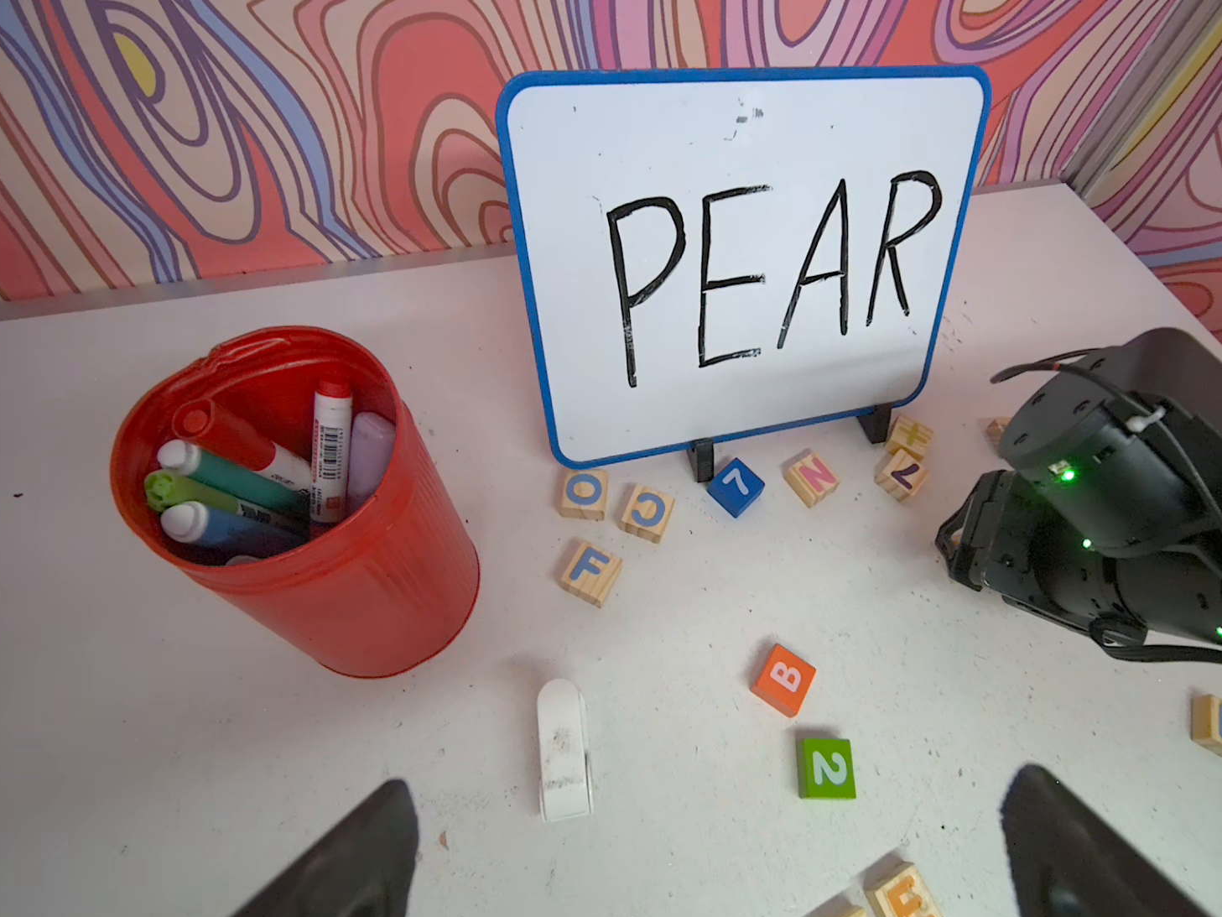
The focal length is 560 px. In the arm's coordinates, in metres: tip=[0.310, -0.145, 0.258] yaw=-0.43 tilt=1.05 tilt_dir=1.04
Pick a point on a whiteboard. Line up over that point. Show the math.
Whiteboard: at (682, 179)
Going straight down, the gripper lands at: (612, 859)
Error right in the image ≈ 0.009 m
Error up in the image ≈ 0.304 m
Image right, in the arm's axes = (cos(yaw), sin(yaw)) = (cos(-0.43), sin(-0.43)) = (0.909, -0.417)
Image up, in the arm's axes = (-sin(yaw), cos(yaw)) = (0.417, 0.909)
Move = error right * image right + error up * image up = 0.009 * (0.909, -0.417) + 0.304 * (0.417, 0.909) = (0.135, 0.273) m
New position = tip + move = (0.310, -0.145) + (0.135, 0.273) = (0.445, 0.128) m
Length of the move = sqrt(0.135^2 + 0.273^2) = 0.305 m
Lined up to begin with (within 0.02 m)? 0.305 >= 0.02, so no
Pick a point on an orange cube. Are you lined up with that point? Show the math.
Orange cube: at (782, 683)
Going straight down, the gripper lands at: (612, 859)
Error right in the image ≈ 0.097 m
Error up in the image ≈ 0.086 m
Image right, in the arm's axes = (cos(yaw), sin(yaw)) = (cos(-0.43), sin(-0.43)) = (0.909, -0.417)
Image up, in the arm's axes = (-sin(yaw), cos(yaw)) = (0.417, 0.909)
Move = error right * image right + error up * image up = 0.097 * (0.909, -0.417) + 0.086 * (0.417, 0.909) = (0.124, 0.038) m
New position = tip + move = (0.310, -0.145) + (0.124, 0.038) = (0.434, -0.107) m
Length of the move = sqrt(0.124^2 + 0.038^2) = 0.130 m
Lined up (within 0.02 m)? 0.130 >= 0.02, so no
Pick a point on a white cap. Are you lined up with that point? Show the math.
White cap: at (184, 518)
Going straight down, the gripper lands at: (612, 859)
Error right in the image ≈ -0.179 m
Error up in the image ≈ 0.102 m
Image right, in the arm's axes = (cos(yaw), sin(yaw)) = (cos(-0.43), sin(-0.43)) = (0.909, -0.417)
Image up, in the arm's axes = (-sin(yaw), cos(yaw)) = (0.417, 0.909)
Move = error right * image right + error up * image up = -0.179 * (0.909, -0.417) + 0.102 * (0.417, 0.909) = (-0.120, 0.167) m
New position = tip + move = (0.310, -0.145) + (-0.120, 0.167) = (0.190, 0.022) m
Length of the move = sqrt((-0.120)^2 + 0.167^2) = 0.206 m
Lined up (within 0.02 m)? 0.206 >= 0.02, so no
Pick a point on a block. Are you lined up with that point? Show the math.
Block: at (900, 899)
Going straight down, the gripper lands at: (612, 859)
Error right in the image ≈ 0.153 m
Error up in the image ≈ -0.018 m
Image right, in the arm's axes = (cos(yaw), sin(yaw)) = (cos(-0.43), sin(-0.43)) = (0.909, -0.417)
Image up, in the arm's axes = (-sin(yaw), cos(yaw)) = (0.417, 0.909)
Move = error right * image right + error up * image up = 0.153 * (0.909, -0.417) + (-0.018) * (0.417, 0.909) = (0.132, -0.080) m
New position = tip + move = (0.310, -0.145) + (0.132, -0.080) = (0.442, -0.225) m
Length of the move = sqrt(0.132^2 + (-0.080)^2) = 0.154 m
Lined up (within 0.02 m)? 0.154 >= 0.02, so no
